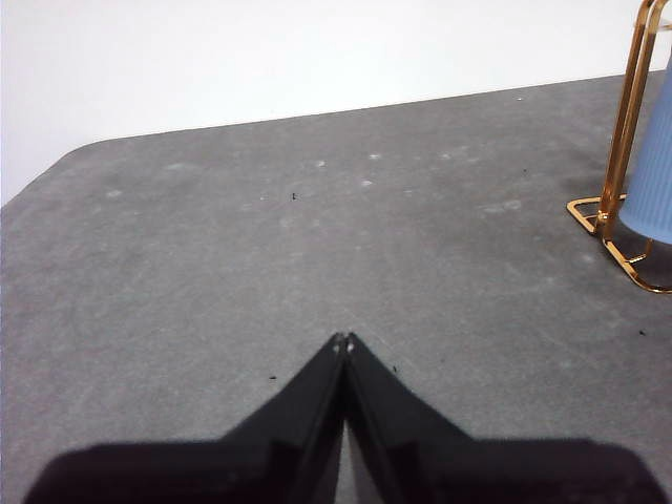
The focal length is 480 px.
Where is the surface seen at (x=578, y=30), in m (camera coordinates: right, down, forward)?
(0.329, -0.312, 0.673)

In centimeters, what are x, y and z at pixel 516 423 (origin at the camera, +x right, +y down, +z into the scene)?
(8.6, 8.5, 23.8)

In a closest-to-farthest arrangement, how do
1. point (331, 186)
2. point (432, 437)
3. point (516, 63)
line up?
point (432, 437) < point (331, 186) < point (516, 63)

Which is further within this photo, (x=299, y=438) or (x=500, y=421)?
(x=500, y=421)

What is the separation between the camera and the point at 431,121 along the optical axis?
62.6 centimetres

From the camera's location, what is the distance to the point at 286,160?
568mm

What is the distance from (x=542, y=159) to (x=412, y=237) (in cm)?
19.6

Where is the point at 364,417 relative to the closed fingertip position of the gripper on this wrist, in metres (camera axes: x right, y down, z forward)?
(0.004, 0.004, -0.044)

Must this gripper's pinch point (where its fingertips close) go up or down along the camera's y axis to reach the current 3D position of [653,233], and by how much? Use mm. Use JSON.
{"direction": "up", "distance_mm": 38}

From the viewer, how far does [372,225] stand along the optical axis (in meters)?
0.418

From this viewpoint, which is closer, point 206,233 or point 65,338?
point 65,338

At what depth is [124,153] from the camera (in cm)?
65.5

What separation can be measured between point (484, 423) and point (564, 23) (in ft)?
2.076

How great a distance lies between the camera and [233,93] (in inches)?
26.90

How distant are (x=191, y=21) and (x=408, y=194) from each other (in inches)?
15.76

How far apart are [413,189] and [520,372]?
24.1 cm

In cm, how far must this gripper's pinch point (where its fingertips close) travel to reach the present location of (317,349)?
16.9

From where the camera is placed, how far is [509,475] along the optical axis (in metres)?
0.052

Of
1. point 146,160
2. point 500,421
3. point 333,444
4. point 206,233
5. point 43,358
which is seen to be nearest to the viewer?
point 333,444

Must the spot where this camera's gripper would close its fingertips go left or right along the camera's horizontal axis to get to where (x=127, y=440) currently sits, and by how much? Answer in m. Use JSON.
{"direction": "left", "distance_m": 0.116}

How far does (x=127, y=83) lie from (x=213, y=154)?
7.18 inches

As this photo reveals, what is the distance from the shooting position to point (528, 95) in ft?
2.194

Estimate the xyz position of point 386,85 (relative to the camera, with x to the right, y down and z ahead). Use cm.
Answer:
(6.2, -24.3, 69.3)

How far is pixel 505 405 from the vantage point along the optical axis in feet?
0.814

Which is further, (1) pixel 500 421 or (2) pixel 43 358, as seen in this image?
(2) pixel 43 358

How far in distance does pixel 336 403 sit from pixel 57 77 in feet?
2.373

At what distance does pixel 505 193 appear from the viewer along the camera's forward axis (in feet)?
1.443
